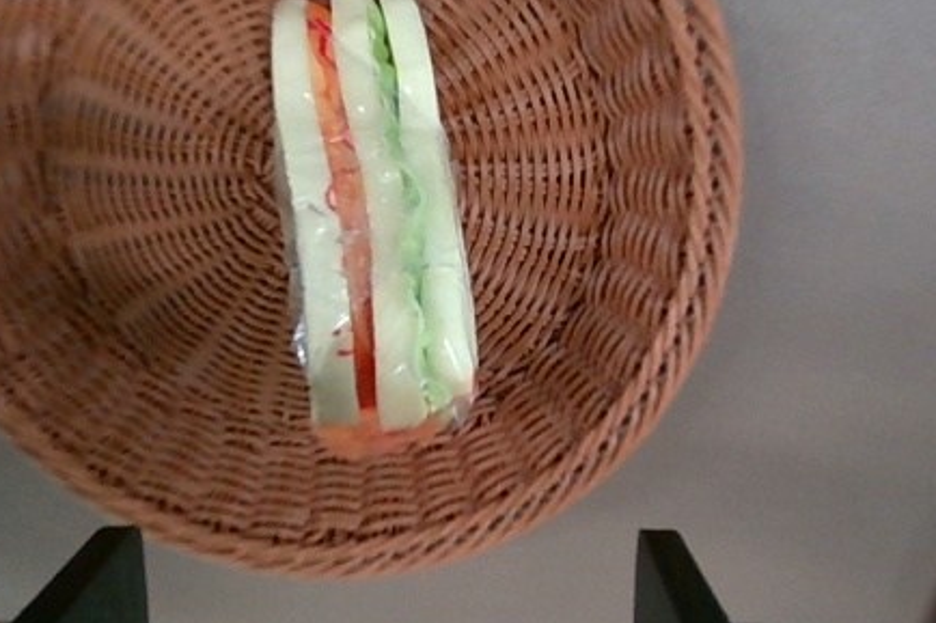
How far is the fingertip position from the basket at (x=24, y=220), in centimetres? about 23.2 centimetres
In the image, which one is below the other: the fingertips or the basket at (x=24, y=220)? the fingertips
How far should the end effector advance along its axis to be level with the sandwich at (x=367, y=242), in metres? about 0.094 metres
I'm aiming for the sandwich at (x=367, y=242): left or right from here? left
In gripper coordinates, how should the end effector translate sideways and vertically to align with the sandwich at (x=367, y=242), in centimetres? 1.4 centimetres to the left, 4.7 centimetres up
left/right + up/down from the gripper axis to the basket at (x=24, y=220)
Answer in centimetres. 15.4 centimetres to the left, 4.6 centimetres up
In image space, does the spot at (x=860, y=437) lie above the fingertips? yes
